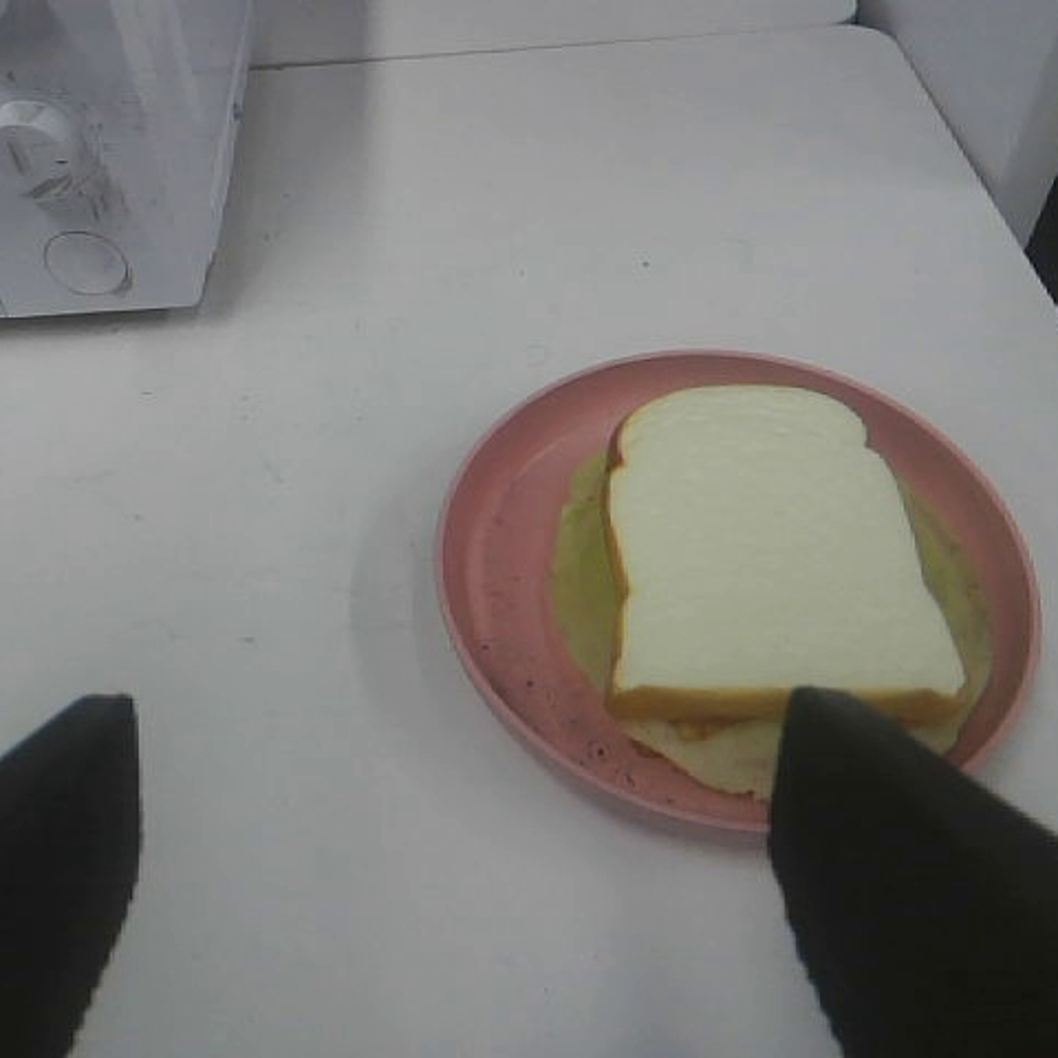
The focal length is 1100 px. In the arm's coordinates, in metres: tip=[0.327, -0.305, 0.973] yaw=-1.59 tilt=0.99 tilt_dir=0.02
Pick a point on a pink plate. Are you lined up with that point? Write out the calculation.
Pink plate: pixel (508, 497)
Where the gripper would land if it went straight down: below the picture
Gap right in the picture ≈ 0.013 m
Gap up in the picture ≈ 0.211 m
Picture right, in the arm's axes = (cos(yaw), sin(yaw)) = (cos(-1.59), sin(-1.59)) = (-0.019, -1.000)
Picture up, in the arm's axes = (-sin(yaw), cos(yaw)) = (1.000, -0.019)
Move = gap right · picture right + gap up · picture up = 0.013 · (-0.019, -1.000) + 0.211 · (1.000, -0.019) = (0.211, -0.017) m
Target = tip + move = (0.327, -0.305) + (0.211, -0.017) = (0.538, -0.322) m
Length of the move = √(0.211² + (-0.017)²) = 0.212 m
Lined up (within 0.02 m)? 0.212 ≥ 0.02, so no
